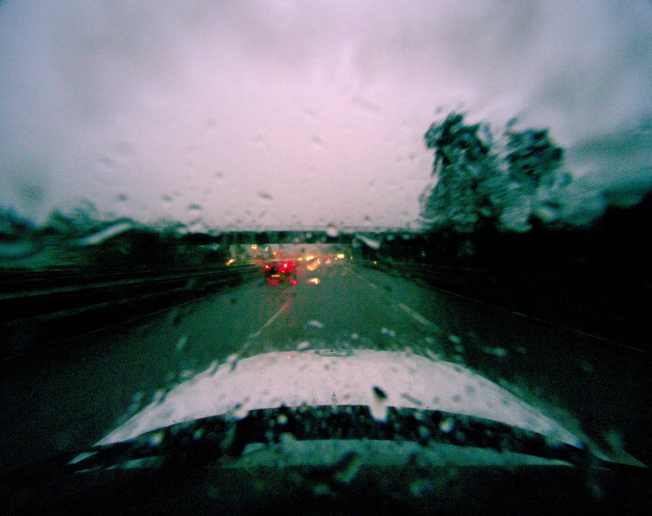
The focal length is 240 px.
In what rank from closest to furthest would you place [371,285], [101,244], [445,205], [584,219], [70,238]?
[371,285], [584,219], [445,205], [70,238], [101,244]

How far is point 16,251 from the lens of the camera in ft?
122

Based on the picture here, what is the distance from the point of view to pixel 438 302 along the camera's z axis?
8.15 meters

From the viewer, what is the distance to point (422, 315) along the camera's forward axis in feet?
20.9

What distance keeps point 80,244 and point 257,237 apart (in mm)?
27004

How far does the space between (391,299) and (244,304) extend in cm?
499

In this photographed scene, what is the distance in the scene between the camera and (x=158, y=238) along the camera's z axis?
45.4m

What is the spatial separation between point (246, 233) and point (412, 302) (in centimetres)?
4161

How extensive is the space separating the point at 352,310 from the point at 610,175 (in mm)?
22558

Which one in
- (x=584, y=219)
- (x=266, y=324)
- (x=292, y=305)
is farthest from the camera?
(x=584, y=219)

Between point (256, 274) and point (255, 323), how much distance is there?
8.26 meters

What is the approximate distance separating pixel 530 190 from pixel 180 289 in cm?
4625

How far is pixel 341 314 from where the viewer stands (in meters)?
6.50

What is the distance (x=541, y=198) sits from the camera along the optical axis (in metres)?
34.1

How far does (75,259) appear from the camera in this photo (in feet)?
118

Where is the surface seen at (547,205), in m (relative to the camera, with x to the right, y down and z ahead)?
(29.68, -6.81, 33.39)

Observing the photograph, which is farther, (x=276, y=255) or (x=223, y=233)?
(x=223, y=233)

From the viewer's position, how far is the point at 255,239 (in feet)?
157

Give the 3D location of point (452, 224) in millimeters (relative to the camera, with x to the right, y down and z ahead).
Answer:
(11058, -2824, 22117)

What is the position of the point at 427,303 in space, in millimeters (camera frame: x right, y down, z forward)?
(3177, 1524, 8024)

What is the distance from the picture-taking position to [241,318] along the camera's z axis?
20.1 ft

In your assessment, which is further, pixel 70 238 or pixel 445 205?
pixel 70 238

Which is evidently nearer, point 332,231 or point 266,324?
point 266,324
